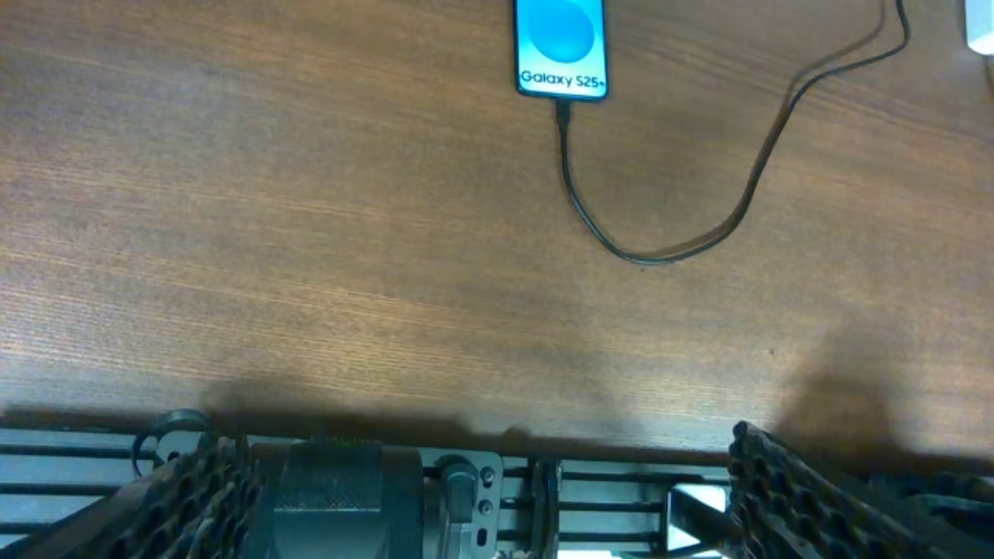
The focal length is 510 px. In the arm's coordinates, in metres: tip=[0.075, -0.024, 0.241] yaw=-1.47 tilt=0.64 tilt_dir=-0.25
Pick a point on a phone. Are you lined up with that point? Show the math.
Phone: pixel (561, 30)
Spot straight below the gripper: (399, 380)
Error right in the picture ≈ 0.114 m
Error up in the picture ≈ 0.272 m
Picture right, in the arm's axes = (cos(yaw), sin(yaw)) = (cos(-1.47), sin(-1.47)) = (0.101, -0.995)
Picture up, in the arm's axes = (-sin(yaw), cos(yaw)) = (0.995, 0.101)
Move = error right × picture right + error up × picture up = 0.114 × (0.101, -0.995) + 0.272 × (0.995, 0.101) = (0.282, -0.086) m
New position = tip + move = (0.075, -0.024) + (0.282, -0.086) = (0.357, -0.110) m
Distance to move = √(0.282² + (-0.086)²) = 0.295 m
Lined up (within 0.02 m)? 0.295 ≥ 0.02, so no
